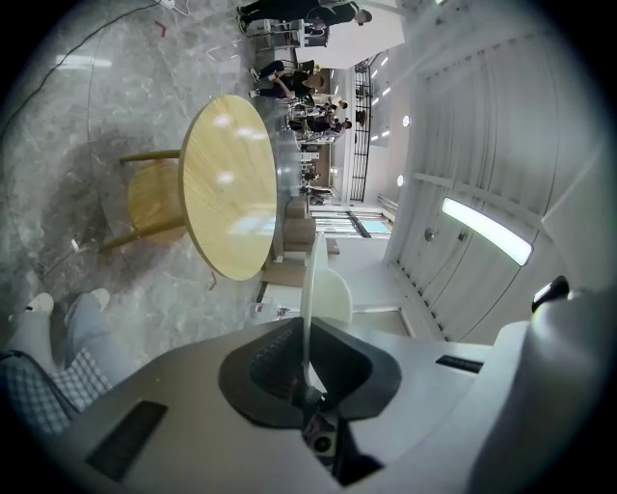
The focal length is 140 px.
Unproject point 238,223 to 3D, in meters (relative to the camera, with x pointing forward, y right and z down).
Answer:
(0.374, -0.183, -0.067)

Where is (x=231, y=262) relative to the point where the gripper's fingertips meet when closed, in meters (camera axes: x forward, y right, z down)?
(0.237, -0.195, -0.015)

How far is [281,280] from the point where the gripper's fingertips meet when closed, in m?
2.62

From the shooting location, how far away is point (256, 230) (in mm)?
502

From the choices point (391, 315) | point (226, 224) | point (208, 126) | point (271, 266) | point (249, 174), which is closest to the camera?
point (208, 126)

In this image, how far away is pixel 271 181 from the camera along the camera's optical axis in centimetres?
61.8

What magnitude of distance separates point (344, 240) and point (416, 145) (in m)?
2.68

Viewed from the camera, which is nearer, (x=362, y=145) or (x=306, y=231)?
(x=306, y=231)

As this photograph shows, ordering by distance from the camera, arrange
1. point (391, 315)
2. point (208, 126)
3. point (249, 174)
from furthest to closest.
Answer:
point (391, 315) > point (249, 174) > point (208, 126)

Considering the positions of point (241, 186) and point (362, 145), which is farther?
point (362, 145)

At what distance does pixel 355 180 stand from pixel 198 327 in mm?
8305

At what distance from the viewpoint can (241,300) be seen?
176.1 centimetres

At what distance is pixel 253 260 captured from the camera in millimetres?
486

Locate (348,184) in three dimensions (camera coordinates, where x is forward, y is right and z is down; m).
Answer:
(7.295, 2.304, -3.399)

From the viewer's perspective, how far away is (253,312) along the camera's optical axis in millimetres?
1878

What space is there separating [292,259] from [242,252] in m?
2.75

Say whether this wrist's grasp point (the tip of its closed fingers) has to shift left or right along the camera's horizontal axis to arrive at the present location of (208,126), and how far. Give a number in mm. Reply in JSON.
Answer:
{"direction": "left", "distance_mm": 193}

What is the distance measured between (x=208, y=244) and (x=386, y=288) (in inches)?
114.62

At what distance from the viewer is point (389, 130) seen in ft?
18.25

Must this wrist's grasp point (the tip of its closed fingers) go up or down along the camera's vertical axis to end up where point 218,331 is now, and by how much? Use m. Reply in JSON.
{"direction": "down", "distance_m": 0.782}

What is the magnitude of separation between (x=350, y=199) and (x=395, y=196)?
7.882ft

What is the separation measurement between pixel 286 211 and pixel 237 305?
7.502 feet

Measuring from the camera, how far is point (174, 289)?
2.469 ft

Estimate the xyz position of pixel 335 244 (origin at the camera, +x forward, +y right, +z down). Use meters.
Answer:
(3.332, 0.705, -0.077)

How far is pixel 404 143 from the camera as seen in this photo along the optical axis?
491.0 centimetres

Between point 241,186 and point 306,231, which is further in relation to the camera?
point 306,231

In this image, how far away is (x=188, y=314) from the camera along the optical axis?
859 mm
